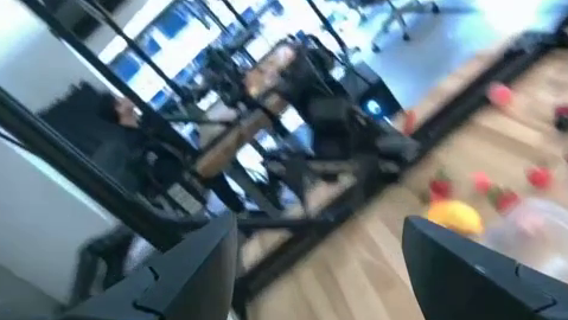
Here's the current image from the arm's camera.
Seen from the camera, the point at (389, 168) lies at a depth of 27.0 in.
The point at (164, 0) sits 129.6 in from the camera.
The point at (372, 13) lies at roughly 145.7 in from the camera.
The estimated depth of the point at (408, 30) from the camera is 137.8 in.
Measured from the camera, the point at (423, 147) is 27.3 in away.
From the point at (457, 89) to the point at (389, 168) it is 9.4 in.
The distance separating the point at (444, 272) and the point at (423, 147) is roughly 25.5 in.
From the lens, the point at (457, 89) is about 30.2 in away.
